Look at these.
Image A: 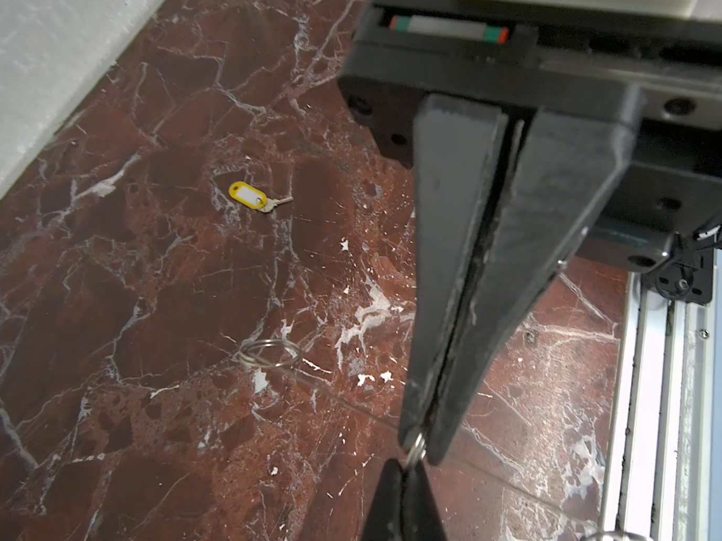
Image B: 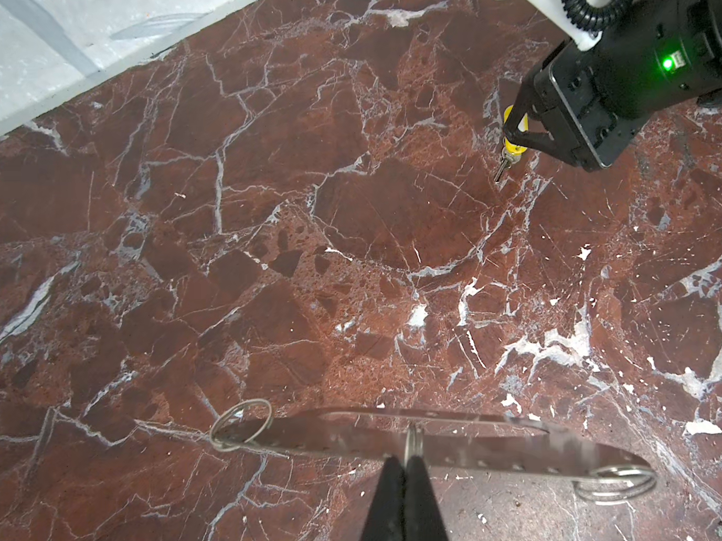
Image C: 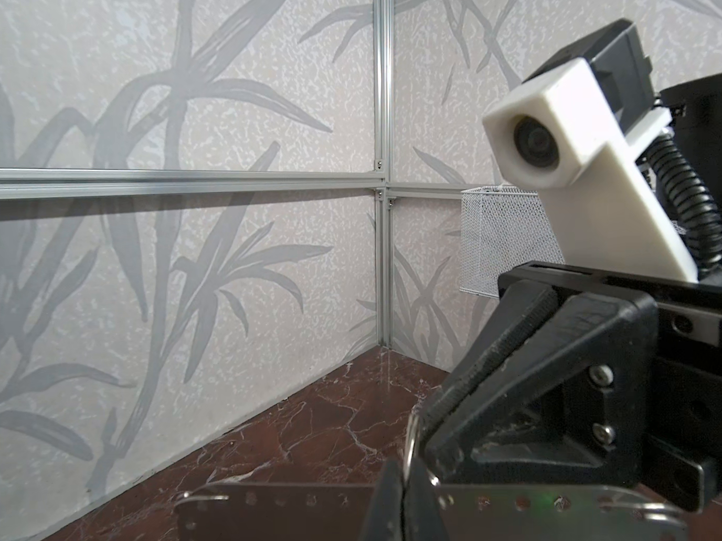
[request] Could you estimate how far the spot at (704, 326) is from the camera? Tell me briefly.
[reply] It's 0.098 m away.
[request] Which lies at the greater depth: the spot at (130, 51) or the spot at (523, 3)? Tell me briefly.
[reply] The more distant is the spot at (523, 3).
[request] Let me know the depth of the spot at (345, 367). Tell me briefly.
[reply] Its depth is about 0.795 m.
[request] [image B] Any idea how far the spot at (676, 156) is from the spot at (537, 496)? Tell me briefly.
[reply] My estimate is 0.310 m.
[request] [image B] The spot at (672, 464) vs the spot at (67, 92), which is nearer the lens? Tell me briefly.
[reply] The closer one is the spot at (672, 464).
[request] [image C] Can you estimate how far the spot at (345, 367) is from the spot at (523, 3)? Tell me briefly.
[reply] Around 0.745 m, point to point.
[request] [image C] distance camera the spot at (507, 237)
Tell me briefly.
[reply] Roughly 0.655 m.
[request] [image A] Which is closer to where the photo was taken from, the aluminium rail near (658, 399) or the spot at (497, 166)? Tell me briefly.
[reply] The spot at (497, 166) is closer.
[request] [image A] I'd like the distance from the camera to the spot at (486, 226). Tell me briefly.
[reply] Its depth is about 0.078 m.
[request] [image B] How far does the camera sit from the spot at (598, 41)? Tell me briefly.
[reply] It's roughly 0.183 m from the lens.
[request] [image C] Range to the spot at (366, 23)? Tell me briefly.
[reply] Looks like 0.774 m.
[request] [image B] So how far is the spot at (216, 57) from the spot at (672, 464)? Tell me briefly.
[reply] Approximately 0.555 m.
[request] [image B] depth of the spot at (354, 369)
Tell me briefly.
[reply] Roughly 0.309 m.
